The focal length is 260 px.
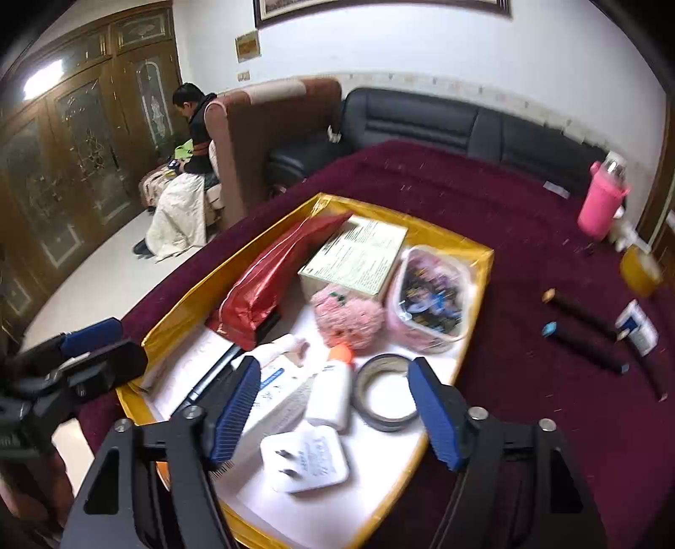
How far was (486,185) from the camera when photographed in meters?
0.429

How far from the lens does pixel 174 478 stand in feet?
0.145

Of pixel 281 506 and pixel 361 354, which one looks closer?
pixel 281 506

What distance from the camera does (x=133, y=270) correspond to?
1498 millimetres

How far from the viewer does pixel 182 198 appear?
1351 millimetres

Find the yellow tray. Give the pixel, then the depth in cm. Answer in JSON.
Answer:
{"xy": [447, 243], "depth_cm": 25.4}

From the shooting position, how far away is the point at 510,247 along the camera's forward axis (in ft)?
0.987

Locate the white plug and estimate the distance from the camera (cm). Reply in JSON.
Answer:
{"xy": [306, 465], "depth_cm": 13.2}

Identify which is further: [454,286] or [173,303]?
[173,303]

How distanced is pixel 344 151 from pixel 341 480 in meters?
1.530

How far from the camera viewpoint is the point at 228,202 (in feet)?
4.445

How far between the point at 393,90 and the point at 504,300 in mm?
1617

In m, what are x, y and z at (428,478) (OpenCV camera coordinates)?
(0.067, 0.132, 0.140)

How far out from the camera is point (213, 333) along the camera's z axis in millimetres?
229

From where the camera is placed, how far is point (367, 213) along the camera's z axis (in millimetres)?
292

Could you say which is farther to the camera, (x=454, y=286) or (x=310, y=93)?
(x=310, y=93)

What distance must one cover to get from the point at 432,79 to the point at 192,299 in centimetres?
174.6

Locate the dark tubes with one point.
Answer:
(584,315)

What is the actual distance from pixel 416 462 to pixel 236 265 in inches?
9.03

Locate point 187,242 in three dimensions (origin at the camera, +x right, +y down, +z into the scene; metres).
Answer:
(-1.004, -0.339, 1.555)
